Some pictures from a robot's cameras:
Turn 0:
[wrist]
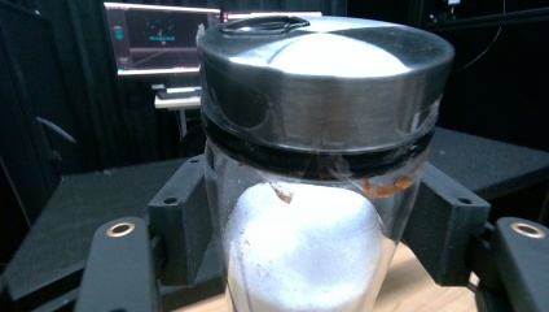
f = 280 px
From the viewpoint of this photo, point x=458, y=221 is 70 millimeters away.
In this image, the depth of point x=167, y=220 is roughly 70 millimeters.
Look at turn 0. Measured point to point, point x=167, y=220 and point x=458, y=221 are 73 millimeters apart.
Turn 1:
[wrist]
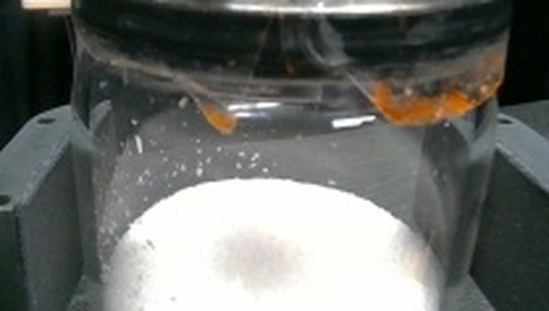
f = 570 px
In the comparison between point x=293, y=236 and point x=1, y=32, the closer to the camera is point x=293, y=236.
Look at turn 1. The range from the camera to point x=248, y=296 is 71 millimeters.
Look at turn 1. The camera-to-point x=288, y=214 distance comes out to 67 millimeters.
